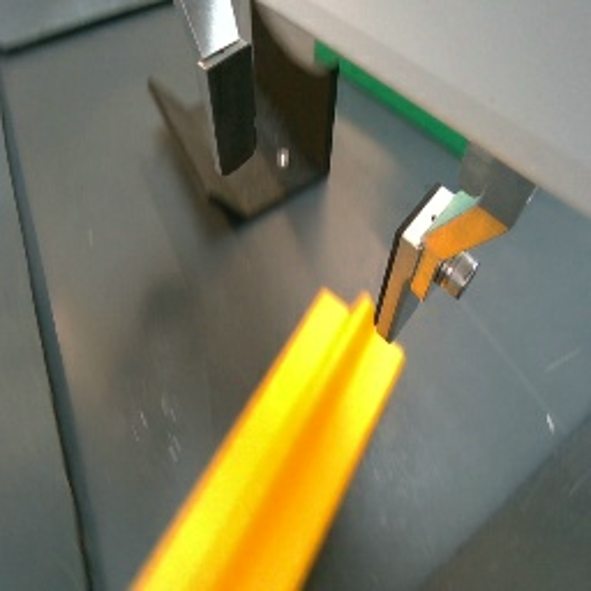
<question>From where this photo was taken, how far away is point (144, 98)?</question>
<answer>13.7 inches</answer>
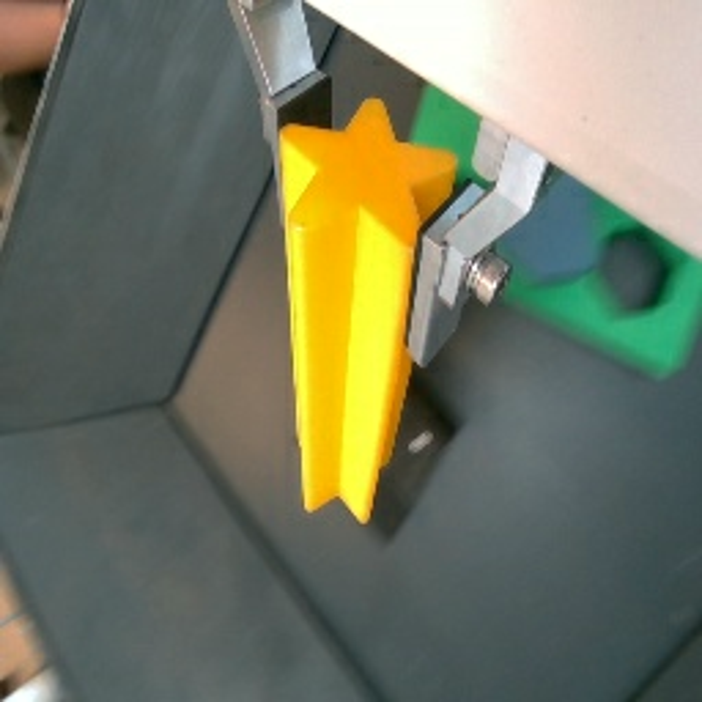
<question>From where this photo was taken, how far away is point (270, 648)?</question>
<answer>17.4 inches</answer>
